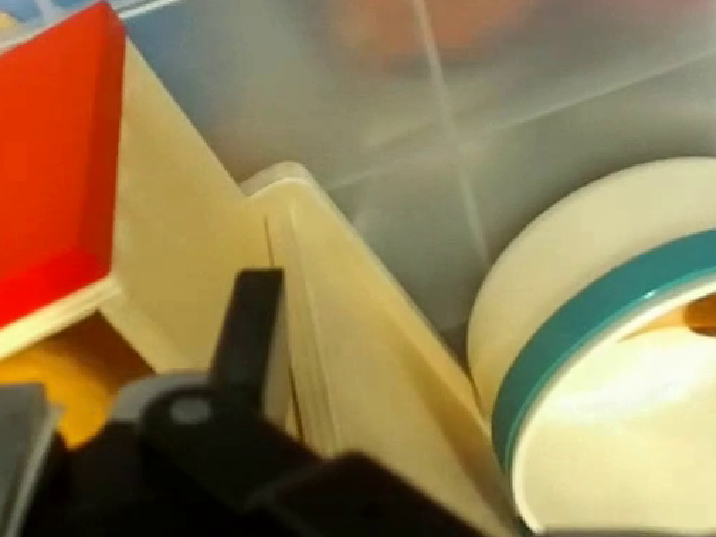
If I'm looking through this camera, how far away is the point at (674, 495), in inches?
14.0in
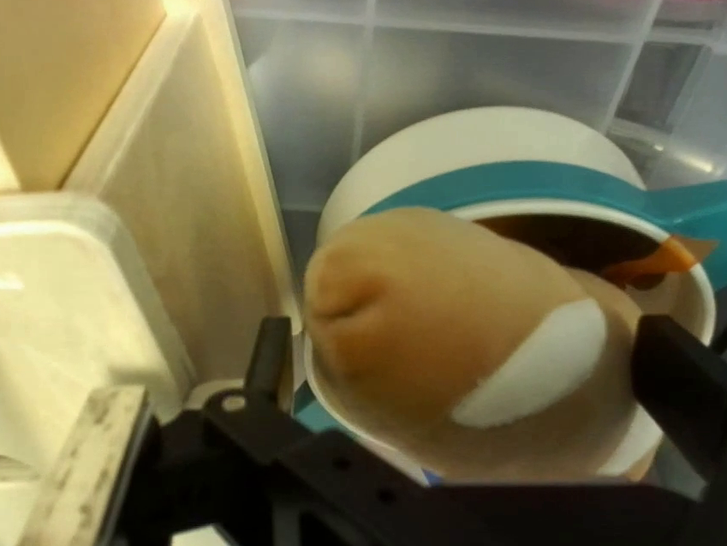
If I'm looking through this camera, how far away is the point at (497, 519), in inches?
3.5in
